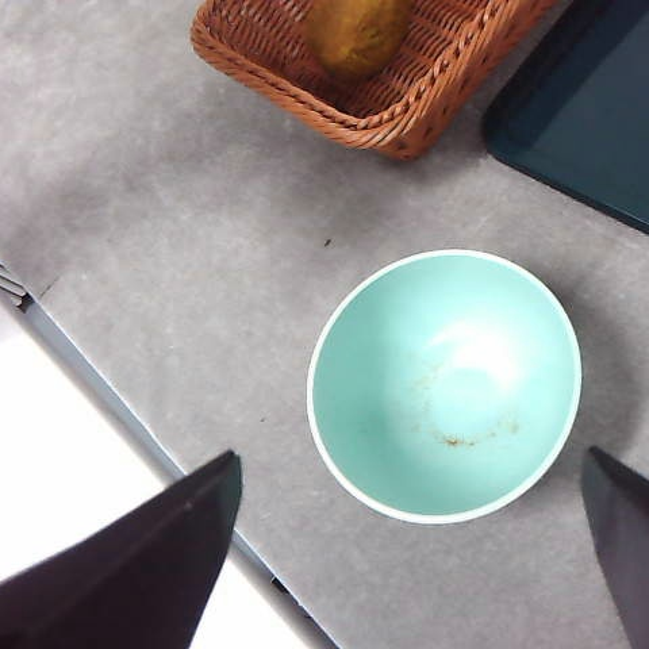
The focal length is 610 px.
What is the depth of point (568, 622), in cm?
26.0
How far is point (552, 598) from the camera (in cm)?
26.5
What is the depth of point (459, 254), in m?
0.277
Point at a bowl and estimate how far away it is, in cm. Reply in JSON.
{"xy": [440, 386], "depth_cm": 31.6}
